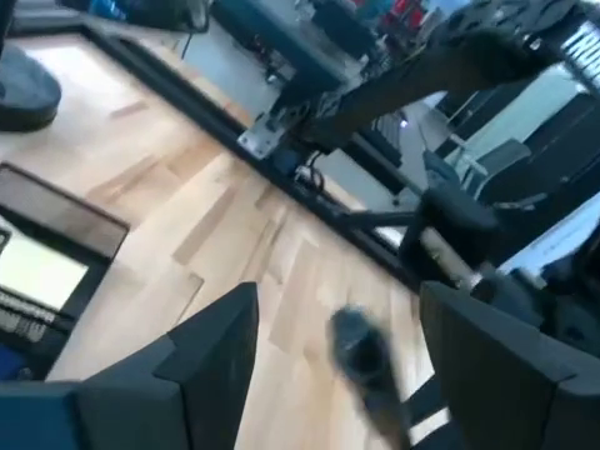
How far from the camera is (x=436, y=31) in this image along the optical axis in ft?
1.391

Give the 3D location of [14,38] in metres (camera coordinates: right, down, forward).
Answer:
(-0.362, -0.237, 0.512)

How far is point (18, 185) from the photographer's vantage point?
0.364 meters

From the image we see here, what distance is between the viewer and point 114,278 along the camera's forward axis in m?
0.361

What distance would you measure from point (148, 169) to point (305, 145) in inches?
10.25

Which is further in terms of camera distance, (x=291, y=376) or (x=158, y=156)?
(x=158, y=156)

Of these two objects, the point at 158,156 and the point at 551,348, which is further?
the point at 158,156

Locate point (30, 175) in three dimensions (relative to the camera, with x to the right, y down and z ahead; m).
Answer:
(-0.254, -0.047, 0.381)

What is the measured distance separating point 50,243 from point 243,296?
0.317 m

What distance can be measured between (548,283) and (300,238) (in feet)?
1.459

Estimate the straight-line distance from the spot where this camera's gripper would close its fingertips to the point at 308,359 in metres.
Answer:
0.357

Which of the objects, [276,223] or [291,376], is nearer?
[291,376]

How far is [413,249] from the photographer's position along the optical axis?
0.237m

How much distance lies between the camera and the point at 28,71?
1.431 ft

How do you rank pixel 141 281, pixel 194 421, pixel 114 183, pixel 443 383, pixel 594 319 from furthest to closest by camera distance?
pixel 114 183 → pixel 141 281 → pixel 594 319 → pixel 443 383 → pixel 194 421

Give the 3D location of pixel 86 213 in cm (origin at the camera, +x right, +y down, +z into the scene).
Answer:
(-20.6, -1.1, 39.1)

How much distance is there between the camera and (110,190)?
1.424ft

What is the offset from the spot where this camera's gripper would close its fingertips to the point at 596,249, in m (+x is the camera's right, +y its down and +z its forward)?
(0.111, -0.010, 0.055)

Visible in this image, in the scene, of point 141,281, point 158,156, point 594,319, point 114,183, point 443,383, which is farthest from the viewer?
point 158,156

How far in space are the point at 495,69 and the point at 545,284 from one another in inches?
11.30

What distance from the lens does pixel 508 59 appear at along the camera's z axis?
37.7 cm

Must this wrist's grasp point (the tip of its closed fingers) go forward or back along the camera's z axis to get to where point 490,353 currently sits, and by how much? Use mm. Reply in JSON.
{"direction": "back", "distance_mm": 37}

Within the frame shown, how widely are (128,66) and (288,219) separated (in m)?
0.352

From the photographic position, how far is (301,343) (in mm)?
453

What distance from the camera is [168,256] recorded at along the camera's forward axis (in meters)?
0.419

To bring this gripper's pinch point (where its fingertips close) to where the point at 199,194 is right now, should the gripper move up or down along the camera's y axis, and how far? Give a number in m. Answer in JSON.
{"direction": "up", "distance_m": 0.060}

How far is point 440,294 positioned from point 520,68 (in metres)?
0.366
